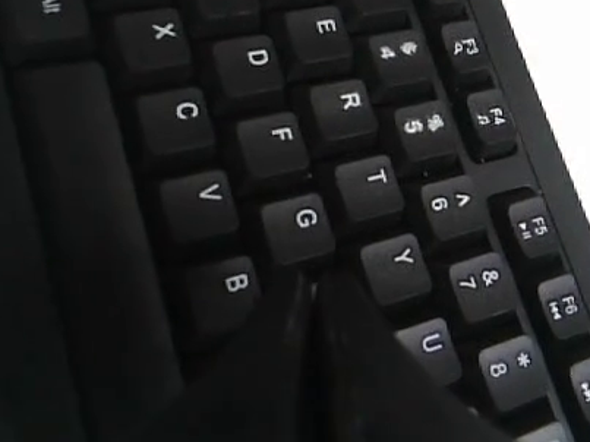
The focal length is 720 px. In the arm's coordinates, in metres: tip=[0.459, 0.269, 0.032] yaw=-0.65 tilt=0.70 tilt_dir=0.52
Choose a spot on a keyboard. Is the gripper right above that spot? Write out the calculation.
Keyboard: at (198, 65)
Going straight down, the gripper lands at: (266, 362)
Offset right in the picture ≈ -0.016 m
Offset up in the picture ≈ 0.063 m
Picture right, in the arm's axes = (cos(yaw), sin(yaw)) = (cos(-0.65), sin(-0.65)) = (0.796, -0.605)
Picture up, in the arm's axes = (-sin(yaw), cos(yaw)) = (0.605, 0.796)
Move = offset right × picture right + offset up × picture up = -0.016 × (0.796, -0.605) + 0.063 × (0.605, 0.796) = (0.025, 0.060) m
New position = tip + move = (0.459, 0.269) + (0.025, 0.060) = (0.484, 0.329) m
Length of the move = √(0.025² + 0.060²) = 0.065 m
Lined up (within 0.02 m)? 0.065 ≥ 0.02, so no
